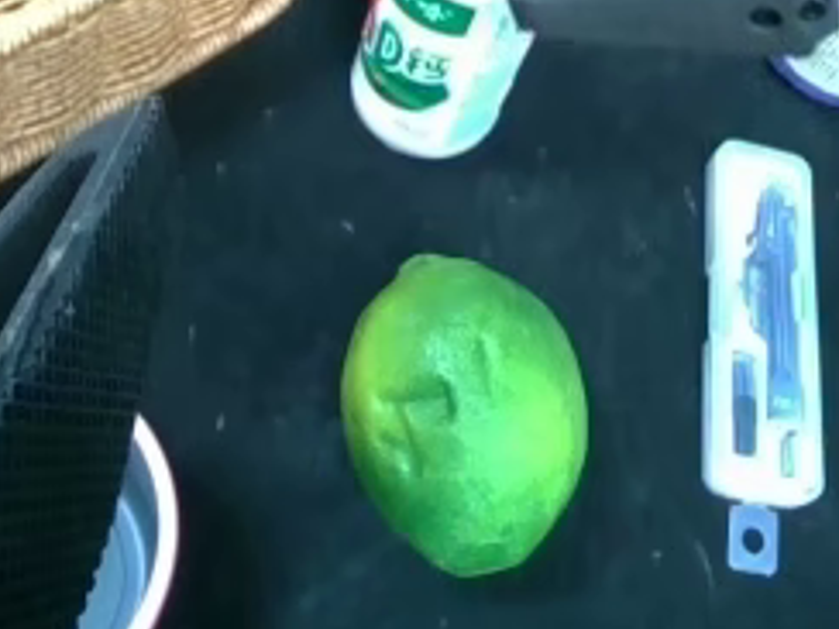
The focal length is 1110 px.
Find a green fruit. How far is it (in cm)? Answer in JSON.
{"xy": [462, 369], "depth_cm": 27.9}
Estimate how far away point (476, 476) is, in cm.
27.4
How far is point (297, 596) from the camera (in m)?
0.299
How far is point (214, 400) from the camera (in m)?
0.319
